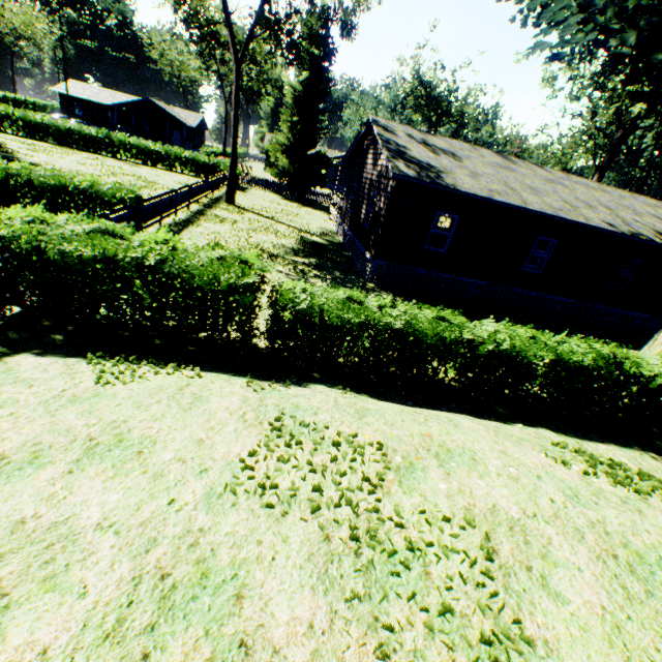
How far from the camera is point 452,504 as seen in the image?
11.3ft

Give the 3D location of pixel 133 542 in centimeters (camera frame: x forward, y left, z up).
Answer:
(262, 156, -168)

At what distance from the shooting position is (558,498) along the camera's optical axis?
3805 millimetres

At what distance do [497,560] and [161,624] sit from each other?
270 cm

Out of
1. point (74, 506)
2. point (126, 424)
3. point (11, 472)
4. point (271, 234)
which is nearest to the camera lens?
point (74, 506)

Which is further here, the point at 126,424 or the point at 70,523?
the point at 126,424

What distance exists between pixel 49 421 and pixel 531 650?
203 inches

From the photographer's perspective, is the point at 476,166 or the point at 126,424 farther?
the point at 476,166

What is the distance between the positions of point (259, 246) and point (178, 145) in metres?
55.6

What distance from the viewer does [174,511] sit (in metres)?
2.91

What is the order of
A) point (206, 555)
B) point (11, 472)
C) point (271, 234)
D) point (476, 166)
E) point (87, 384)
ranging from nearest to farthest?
point (206, 555), point (11, 472), point (87, 384), point (476, 166), point (271, 234)

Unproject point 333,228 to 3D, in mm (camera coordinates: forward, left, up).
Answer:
(25359, -198, 7885)

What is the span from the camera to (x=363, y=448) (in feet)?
13.4

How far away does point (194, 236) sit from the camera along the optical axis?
49.2 ft

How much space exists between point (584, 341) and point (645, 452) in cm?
277

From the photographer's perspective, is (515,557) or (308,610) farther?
(515,557)

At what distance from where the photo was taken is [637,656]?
2.40 m

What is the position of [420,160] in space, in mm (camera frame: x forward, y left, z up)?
(13250, -3582, 6811)

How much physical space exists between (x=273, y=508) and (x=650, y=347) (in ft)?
46.6

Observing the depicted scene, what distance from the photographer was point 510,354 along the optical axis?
24.0 ft

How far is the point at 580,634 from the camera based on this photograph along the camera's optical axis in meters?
2.48

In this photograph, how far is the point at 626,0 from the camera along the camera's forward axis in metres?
6.43

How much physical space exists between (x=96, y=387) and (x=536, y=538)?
5941 mm
